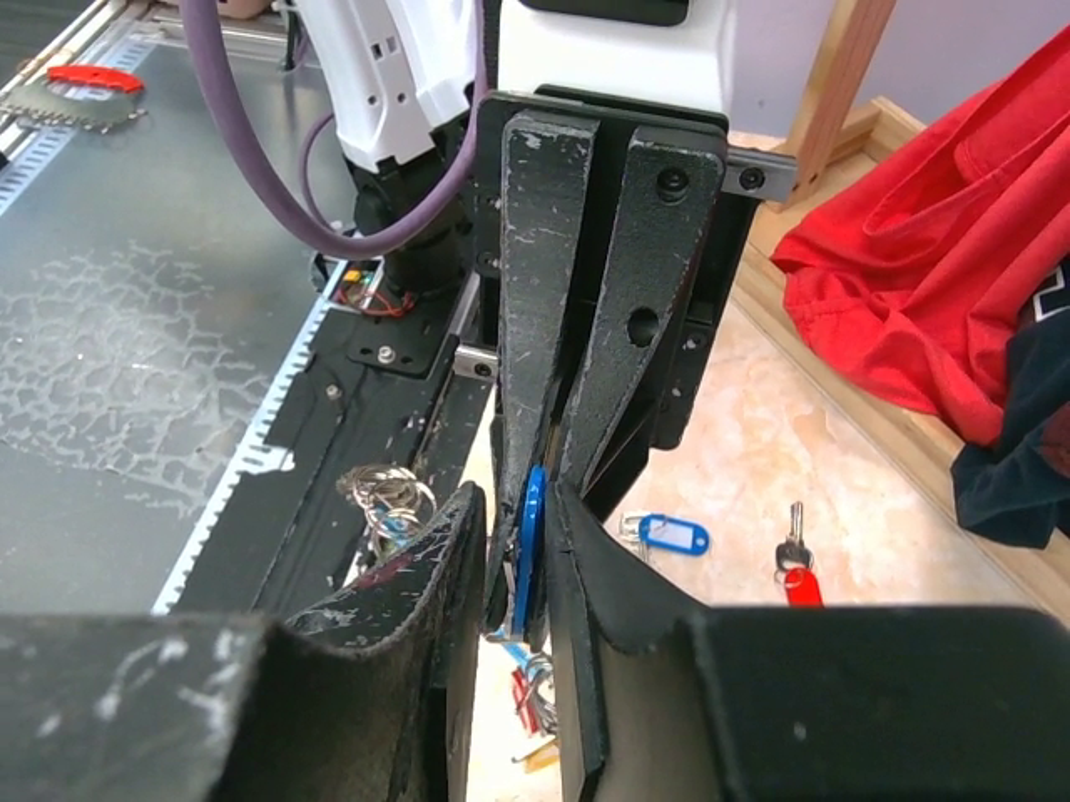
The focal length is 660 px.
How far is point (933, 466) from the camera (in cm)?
43.6
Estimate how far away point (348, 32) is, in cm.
35.7
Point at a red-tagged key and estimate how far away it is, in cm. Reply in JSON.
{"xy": [72, 74], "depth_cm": 71.1}
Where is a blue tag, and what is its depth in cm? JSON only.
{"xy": [666, 533], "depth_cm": 44.9}
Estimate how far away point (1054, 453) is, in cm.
25.7
